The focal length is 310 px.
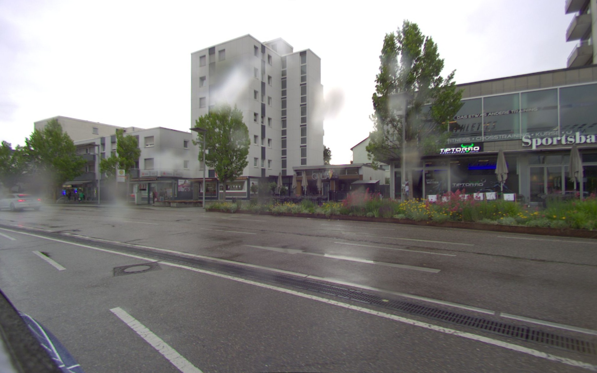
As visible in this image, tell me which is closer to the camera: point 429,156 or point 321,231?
point 321,231

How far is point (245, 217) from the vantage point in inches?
647

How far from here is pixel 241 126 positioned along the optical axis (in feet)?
84.5

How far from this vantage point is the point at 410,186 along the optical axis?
18.8 m

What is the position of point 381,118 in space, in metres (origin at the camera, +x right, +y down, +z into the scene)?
(5.61, -4.17, 19.90)

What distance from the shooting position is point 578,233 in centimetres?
837

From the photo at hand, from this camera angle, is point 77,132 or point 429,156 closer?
point 429,156

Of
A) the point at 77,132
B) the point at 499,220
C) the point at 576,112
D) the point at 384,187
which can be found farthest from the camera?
the point at 77,132

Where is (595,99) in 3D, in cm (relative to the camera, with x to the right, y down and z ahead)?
(1671, -465, 1720)

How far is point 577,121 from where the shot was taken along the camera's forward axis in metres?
17.6

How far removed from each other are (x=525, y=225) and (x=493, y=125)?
12859 millimetres

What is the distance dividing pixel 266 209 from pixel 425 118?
35.1 feet

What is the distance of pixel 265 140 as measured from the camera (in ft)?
133

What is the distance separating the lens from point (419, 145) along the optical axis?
21.3 m

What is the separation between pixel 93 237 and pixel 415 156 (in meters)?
19.4

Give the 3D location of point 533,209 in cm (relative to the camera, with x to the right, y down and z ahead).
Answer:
(790, 79, 1022)

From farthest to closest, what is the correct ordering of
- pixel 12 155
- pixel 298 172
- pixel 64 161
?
pixel 12 155, pixel 64 161, pixel 298 172

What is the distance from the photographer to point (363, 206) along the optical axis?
1363 cm

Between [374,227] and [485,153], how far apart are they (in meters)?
13.2

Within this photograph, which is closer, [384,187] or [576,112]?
[576,112]

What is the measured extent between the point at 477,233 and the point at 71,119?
222 feet

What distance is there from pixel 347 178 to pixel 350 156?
35741 mm

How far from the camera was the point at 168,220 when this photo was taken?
15448mm
